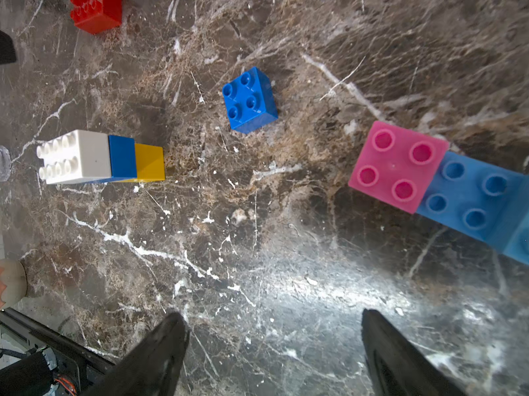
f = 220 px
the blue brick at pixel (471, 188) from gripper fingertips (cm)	10.8
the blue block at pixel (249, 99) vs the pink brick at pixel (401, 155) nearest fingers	pink brick
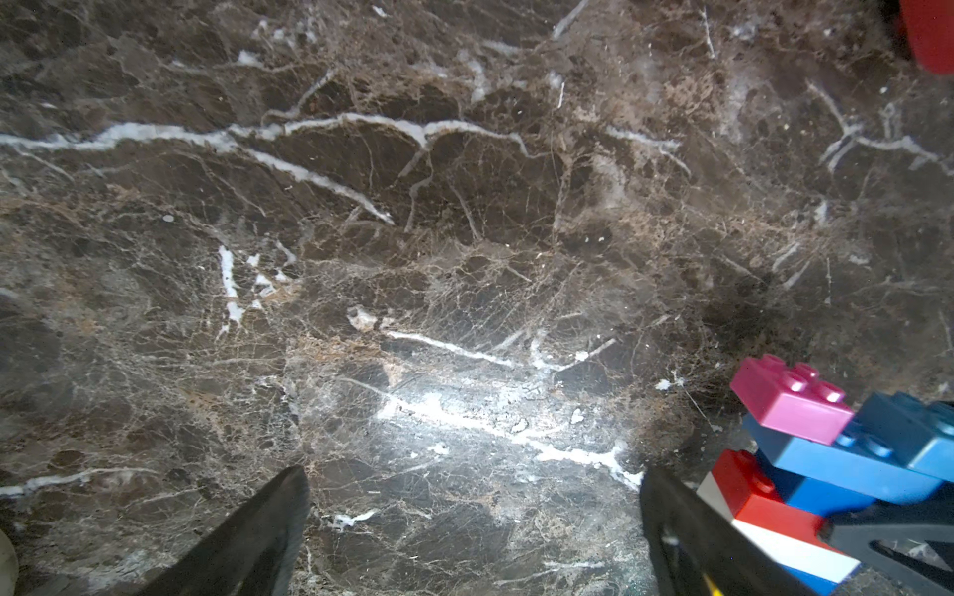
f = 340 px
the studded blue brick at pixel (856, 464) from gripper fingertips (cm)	19.1
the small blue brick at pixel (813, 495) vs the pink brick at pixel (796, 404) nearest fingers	pink brick
